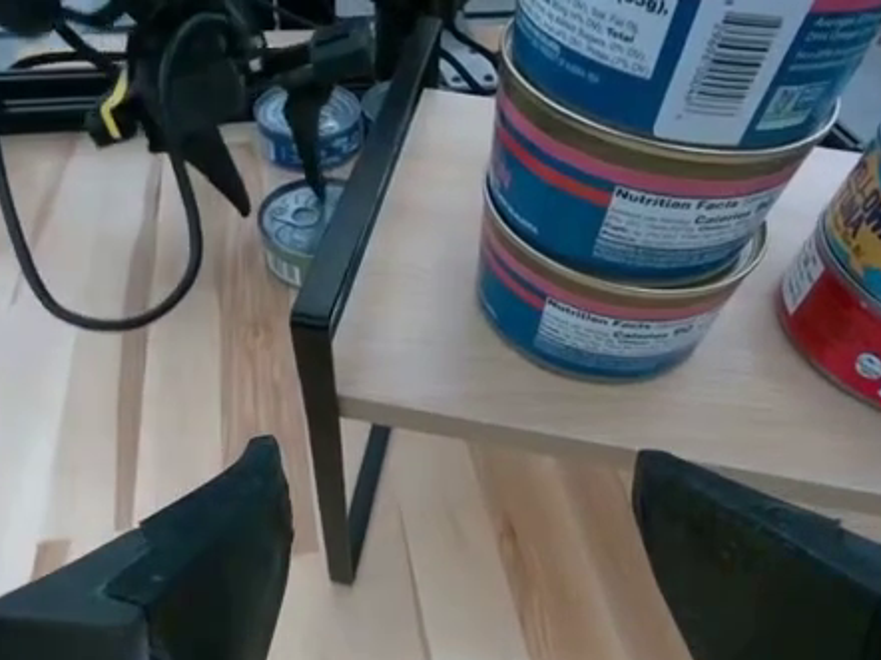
How much lateral travel brings the tool tip in line with the red-labelled tin located at x=880, y=357 (centimetres)?
Answer: right: 12.8 centimeters
What's the approach-axis offset to the red-labelled tin located at x=880, y=357 from the fingertips (centimetres)?
Answer: 8.2 centimeters
